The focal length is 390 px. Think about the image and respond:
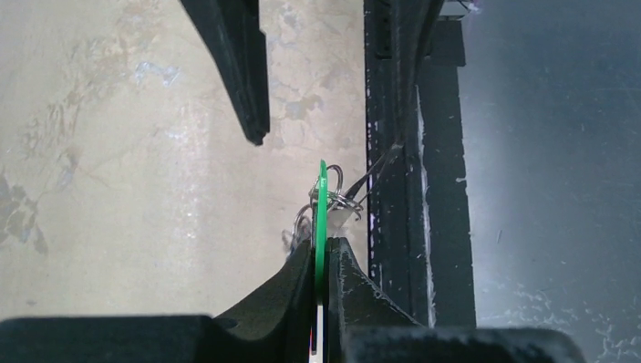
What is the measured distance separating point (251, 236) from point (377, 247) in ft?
0.469

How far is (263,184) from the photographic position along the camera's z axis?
46.7 centimetres

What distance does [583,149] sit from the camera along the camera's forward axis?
1.452ft

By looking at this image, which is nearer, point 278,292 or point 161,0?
point 278,292

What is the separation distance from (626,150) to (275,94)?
427 millimetres

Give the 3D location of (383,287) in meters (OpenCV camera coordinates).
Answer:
(0.069, 0.116, 0.427)

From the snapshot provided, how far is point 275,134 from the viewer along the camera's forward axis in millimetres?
480

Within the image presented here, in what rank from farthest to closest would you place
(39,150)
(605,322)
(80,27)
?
(80,27) > (39,150) > (605,322)

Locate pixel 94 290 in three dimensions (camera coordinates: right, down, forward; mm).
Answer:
(-250, 121, 450)

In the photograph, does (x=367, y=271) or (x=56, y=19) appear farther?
(x=56, y=19)

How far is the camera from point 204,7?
14.3 centimetres

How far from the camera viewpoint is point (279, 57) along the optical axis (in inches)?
19.89

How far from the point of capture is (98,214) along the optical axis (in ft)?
1.546

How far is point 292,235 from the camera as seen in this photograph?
449 millimetres

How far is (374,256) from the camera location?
0.436 metres

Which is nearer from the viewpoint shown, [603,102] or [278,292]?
[278,292]

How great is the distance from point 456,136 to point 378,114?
0.316 feet

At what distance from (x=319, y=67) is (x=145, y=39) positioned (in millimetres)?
232

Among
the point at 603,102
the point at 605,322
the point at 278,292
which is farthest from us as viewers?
the point at 603,102

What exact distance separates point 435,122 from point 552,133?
140 mm

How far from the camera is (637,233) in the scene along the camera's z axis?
41.6 centimetres

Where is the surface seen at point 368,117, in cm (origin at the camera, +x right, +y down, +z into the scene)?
(6.0, -7.8, 47.7)

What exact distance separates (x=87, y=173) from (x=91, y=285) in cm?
13.0
